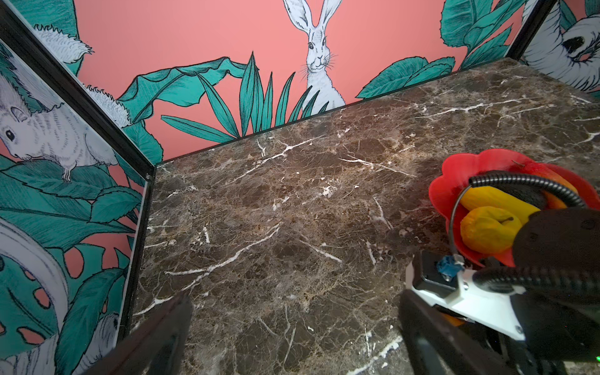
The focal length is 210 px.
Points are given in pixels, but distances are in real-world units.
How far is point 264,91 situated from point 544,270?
553 mm

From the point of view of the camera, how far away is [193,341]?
12.95 inches

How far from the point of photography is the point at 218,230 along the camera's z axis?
0.44m

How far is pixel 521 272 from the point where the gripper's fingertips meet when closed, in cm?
15.6

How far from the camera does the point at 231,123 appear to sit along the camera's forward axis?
0.59 m

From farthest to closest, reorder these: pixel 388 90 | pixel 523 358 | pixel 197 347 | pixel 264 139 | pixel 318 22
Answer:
pixel 388 90 > pixel 264 139 > pixel 318 22 > pixel 197 347 > pixel 523 358

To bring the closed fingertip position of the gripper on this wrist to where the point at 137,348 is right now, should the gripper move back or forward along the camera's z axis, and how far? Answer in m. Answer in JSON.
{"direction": "back", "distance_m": 0.032}

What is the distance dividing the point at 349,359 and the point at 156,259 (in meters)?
0.39

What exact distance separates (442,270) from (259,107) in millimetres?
519

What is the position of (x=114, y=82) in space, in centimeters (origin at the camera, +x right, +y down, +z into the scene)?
(-39.5, -20.2, 45.7)

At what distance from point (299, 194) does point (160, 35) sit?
416 mm

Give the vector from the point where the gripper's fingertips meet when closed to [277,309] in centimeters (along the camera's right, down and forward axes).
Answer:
(-2.9, 14.3, 24.8)

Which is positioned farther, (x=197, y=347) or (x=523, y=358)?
(x=197, y=347)

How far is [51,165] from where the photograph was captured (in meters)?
0.37

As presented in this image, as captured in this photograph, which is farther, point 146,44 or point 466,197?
point 146,44

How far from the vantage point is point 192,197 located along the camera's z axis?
502 mm

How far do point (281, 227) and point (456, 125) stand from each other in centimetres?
49.9

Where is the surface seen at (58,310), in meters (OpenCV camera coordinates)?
(-0.349, 0.177, 0.309)

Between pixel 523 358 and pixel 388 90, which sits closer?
pixel 523 358

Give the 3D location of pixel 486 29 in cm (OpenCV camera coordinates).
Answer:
(54.7, -40.8, 60.0)

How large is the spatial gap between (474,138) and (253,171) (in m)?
0.54

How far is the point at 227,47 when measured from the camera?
1.535 ft

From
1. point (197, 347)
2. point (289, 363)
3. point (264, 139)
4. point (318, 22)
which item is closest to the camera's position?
point (289, 363)

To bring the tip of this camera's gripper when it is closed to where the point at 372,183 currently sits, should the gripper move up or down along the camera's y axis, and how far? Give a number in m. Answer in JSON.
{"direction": "up", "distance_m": 0.048}

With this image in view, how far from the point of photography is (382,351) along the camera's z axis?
29.4cm

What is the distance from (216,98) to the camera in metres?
0.53

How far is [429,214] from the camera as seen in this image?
40.2 centimetres
